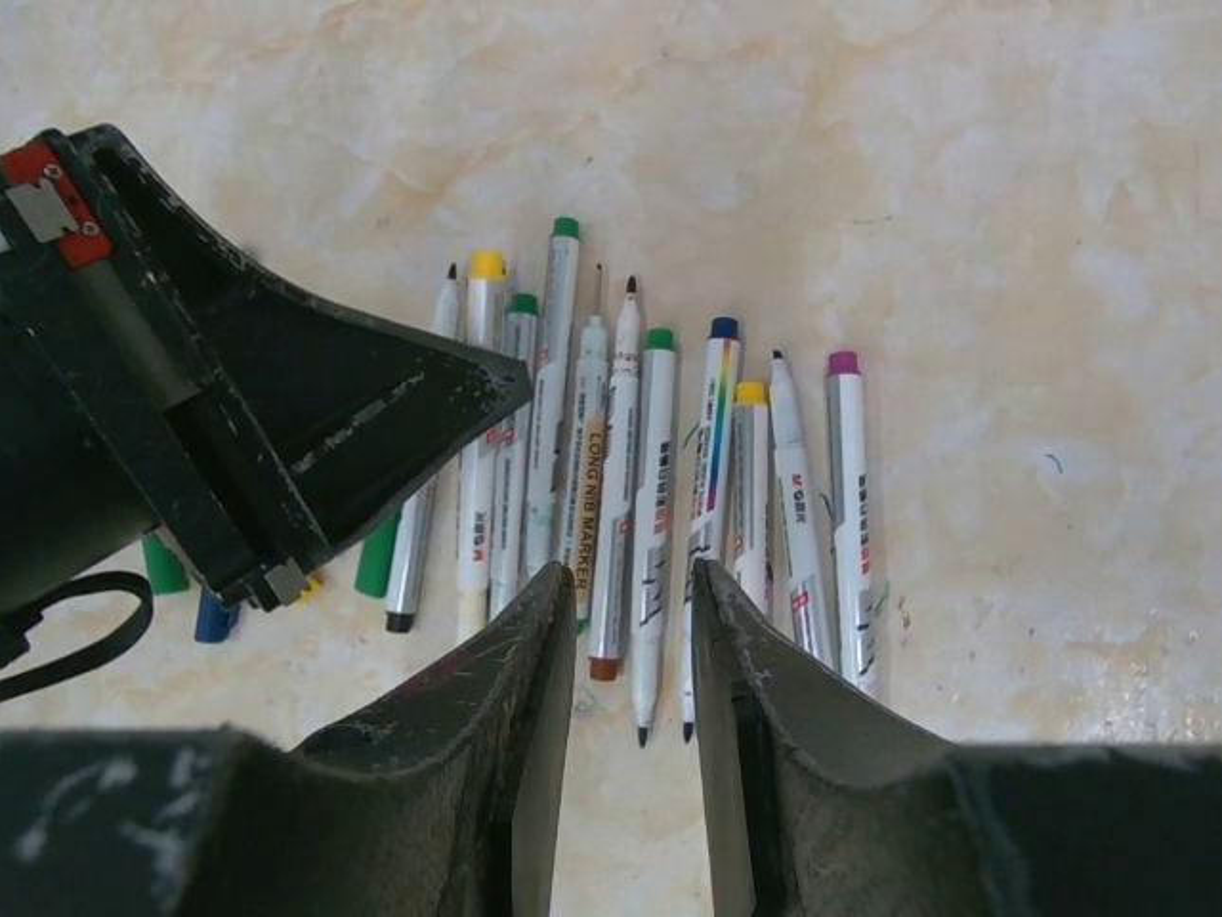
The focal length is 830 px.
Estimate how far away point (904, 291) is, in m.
0.261
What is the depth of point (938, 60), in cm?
26.7
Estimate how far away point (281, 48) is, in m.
0.350
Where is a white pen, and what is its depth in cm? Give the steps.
Location: (606, 619)
Endpoints: (602, 678), (635, 277)
Size in the image = sqrt((635 - 602)**2 + (678 - 277)**2) = 402 px
Physical size ~ 13.6 cm
Distance = focal length * physical size / size in the image = 830 * 13.6 / 402 = 28.1 cm
